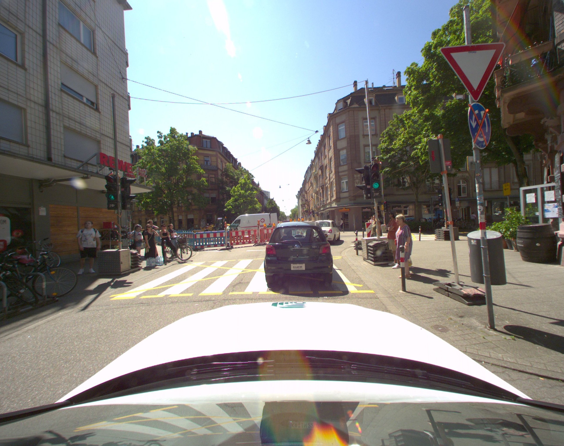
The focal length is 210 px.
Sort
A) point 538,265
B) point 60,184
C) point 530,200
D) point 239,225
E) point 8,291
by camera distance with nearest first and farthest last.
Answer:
1. point 8,291
2. point 538,265
3. point 530,200
4. point 60,184
5. point 239,225

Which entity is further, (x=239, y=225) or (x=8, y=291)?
(x=239, y=225)

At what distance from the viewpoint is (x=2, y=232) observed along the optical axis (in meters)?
7.13

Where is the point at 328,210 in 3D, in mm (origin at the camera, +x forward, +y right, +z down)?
(33531, 6748, -1759)

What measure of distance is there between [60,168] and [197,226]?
33362mm

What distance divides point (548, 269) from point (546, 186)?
2.10m

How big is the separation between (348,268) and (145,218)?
5142 centimetres

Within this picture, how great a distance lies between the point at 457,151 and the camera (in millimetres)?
2955

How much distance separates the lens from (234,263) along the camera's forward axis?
315 inches

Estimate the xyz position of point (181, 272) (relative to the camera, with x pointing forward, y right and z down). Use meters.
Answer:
(6.82, -3.38, 1.63)

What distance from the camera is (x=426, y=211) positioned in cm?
2975

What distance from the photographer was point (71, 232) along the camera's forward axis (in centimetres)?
941

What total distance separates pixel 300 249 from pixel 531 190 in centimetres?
816

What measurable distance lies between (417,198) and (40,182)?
32.5 metres

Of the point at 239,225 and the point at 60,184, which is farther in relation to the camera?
the point at 239,225

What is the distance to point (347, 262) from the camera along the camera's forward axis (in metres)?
7.38

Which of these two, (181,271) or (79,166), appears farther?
(79,166)

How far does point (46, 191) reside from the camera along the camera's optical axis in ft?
27.7

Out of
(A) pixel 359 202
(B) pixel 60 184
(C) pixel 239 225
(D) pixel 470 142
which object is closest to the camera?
(D) pixel 470 142

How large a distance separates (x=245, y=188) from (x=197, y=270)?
2801 cm

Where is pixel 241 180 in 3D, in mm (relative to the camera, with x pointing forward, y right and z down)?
(34781, -7380, -6641)

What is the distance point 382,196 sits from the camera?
2701 cm

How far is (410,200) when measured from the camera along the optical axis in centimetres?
2696
